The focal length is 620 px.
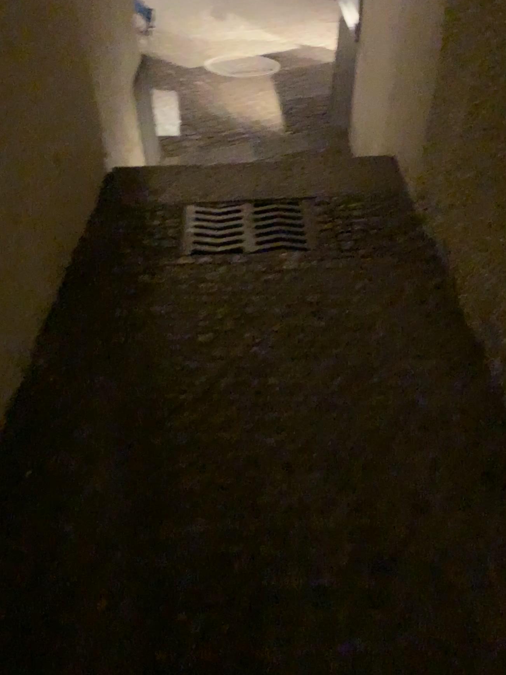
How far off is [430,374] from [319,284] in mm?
541

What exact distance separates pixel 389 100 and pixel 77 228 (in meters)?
1.44

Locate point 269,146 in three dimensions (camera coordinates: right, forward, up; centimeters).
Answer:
(12, 424, 131)

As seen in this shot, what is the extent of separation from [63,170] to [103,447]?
1122mm

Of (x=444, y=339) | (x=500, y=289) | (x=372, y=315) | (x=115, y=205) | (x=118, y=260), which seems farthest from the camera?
(x=115, y=205)

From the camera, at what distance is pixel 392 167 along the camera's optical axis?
8.68ft

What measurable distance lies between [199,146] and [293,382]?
120 inches

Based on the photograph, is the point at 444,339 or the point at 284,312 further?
the point at 284,312

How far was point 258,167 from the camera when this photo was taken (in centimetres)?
287

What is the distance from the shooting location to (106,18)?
3028mm

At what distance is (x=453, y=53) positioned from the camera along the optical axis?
5.80 feet

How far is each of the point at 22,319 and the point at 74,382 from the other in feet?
0.84

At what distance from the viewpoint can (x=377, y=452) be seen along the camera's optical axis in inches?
60.7

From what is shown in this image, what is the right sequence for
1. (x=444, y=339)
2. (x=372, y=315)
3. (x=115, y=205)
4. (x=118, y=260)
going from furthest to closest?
(x=115, y=205)
(x=118, y=260)
(x=372, y=315)
(x=444, y=339)

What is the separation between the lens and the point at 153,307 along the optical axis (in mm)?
2021

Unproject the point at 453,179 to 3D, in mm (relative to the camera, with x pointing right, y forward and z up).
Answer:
(591, 1804, 467)

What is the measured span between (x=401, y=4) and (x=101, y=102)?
1.36 metres

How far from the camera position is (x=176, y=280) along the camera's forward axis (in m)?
2.15

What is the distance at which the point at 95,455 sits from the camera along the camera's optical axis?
5.10ft

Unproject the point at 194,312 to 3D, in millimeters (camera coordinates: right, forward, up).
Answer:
(-190, 1993, 79)

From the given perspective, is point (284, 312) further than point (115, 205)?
No

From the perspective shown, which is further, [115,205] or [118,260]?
[115,205]

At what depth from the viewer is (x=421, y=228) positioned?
2.26 metres
